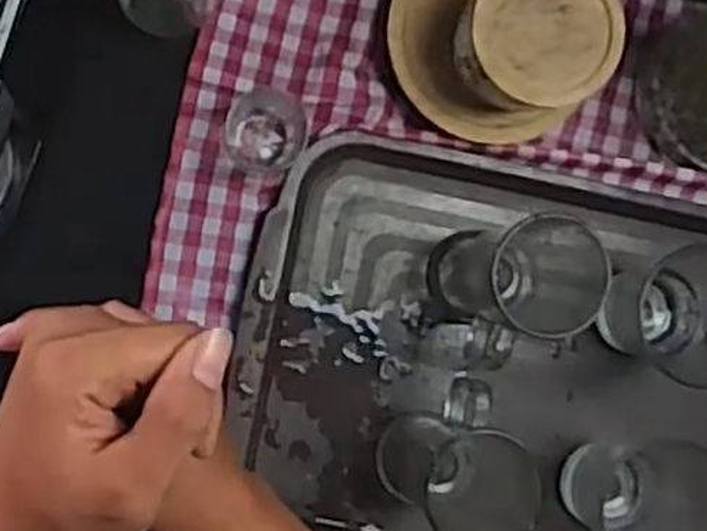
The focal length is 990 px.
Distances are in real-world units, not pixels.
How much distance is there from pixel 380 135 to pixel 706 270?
0.26m

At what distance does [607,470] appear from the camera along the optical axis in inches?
30.17

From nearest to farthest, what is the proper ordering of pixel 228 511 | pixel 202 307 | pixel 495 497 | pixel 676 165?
pixel 228 511, pixel 495 497, pixel 202 307, pixel 676 165

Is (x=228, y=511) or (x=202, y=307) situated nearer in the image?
(x=228, y=511)

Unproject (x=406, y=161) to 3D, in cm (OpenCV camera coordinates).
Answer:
(3.8, -7.6, 73.6)

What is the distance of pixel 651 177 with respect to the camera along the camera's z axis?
0.77 metres

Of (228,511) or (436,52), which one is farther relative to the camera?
(436,52)

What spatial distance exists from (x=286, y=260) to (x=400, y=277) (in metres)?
0.09

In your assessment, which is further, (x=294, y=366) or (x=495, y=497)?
(x=294, y=366)

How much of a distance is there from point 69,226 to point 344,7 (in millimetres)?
257

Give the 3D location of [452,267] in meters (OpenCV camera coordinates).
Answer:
(0.073, 0.002, 0.751)

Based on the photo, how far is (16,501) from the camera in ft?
1.02

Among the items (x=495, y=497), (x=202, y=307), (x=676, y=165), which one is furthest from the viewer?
(x=676, y=165)

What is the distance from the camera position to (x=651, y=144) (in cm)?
79.4

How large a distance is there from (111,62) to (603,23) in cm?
33.2

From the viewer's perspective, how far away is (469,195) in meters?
0.75

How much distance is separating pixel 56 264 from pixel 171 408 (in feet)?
1.37

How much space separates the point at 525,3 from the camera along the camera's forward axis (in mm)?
655

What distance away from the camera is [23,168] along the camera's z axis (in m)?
0.67

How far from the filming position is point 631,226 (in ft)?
2.60

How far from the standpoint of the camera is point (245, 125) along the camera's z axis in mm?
717

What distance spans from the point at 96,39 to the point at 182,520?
0.38 metres

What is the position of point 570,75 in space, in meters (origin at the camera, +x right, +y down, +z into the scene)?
(0.138, -0.122, 0.656)
